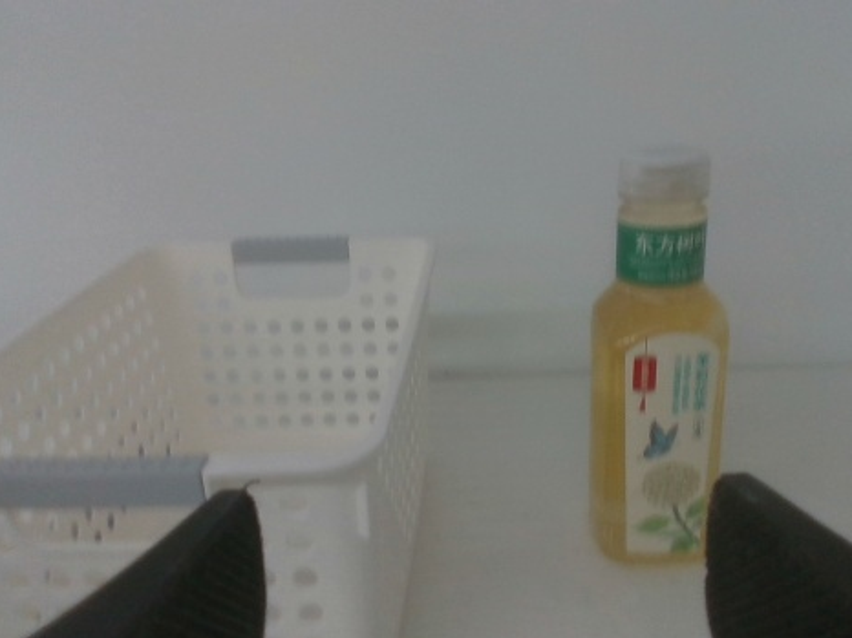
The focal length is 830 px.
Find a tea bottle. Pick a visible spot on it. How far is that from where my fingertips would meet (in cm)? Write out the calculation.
Where the fingertips would meet: pixel (492, 532), depth ~ 11.9 cm
Tea bottle: pixel (660, 366), depth ~ 37.6 cm
Forward = object depth - fingertip depth = 37.6 - 11.9 = 25.7 cm
Right of the fingertips ~ 8.5 cm
Down from the fingertips ~ -1.3 cm
Total distance = sqrt(forward**2 + right**2 + down**2) = sqrt(25.7**2 + 8.5**2 + (-1.3)**2) = 27.1 cm
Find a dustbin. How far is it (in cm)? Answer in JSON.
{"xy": [165, 439], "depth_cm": 52.1}
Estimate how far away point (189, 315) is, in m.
0.530
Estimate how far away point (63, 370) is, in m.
0.417
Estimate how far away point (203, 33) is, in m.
0.552
